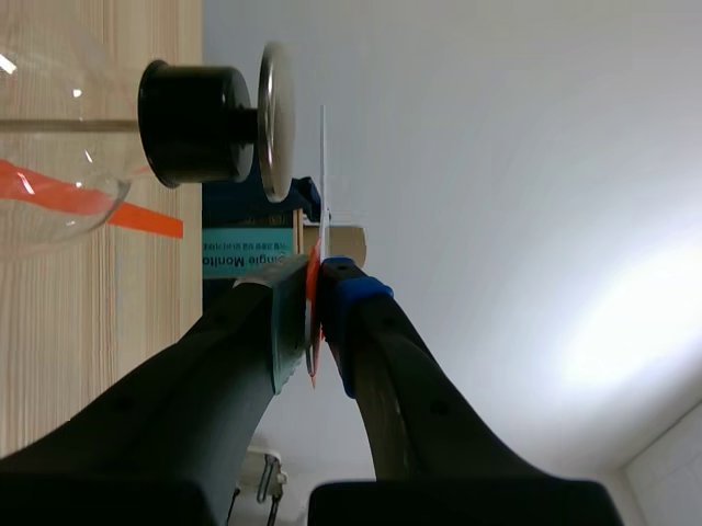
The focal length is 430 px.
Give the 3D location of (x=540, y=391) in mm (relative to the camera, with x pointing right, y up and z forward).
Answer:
(746, -537, 1739)

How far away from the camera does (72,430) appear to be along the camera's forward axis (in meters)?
0.06

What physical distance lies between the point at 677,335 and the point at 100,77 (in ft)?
5.90

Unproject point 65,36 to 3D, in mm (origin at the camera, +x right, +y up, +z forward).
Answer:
(-184, 141, 266)

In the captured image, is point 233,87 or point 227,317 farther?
point 233,87

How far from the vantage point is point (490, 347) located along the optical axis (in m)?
1.53

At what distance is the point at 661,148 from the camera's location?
1.00m

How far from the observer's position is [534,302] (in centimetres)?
136.2

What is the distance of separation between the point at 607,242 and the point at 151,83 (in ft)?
4.30

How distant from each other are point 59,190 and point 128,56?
14.7 centimetres

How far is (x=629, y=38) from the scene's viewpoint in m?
0.85

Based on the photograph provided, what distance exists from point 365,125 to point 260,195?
0.47m

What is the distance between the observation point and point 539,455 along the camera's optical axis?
7.108 ft

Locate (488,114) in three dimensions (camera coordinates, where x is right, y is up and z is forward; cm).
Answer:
(29.3, 32.7, 95.3)

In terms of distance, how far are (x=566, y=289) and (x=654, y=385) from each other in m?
0.78

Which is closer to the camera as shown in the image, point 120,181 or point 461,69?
point 120,181

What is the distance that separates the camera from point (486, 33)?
33.36 inches

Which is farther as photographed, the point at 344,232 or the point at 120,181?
the point at 344,232

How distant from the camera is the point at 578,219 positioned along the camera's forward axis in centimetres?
114.1

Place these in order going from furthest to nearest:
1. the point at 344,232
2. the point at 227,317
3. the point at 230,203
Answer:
the point at 344,232, the point at 230,203, the point at 227,317

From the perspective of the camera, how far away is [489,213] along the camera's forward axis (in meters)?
1.13

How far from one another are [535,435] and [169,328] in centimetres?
204.5

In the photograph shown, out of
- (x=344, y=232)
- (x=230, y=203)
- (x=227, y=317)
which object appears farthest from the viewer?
(x=344, y=232)
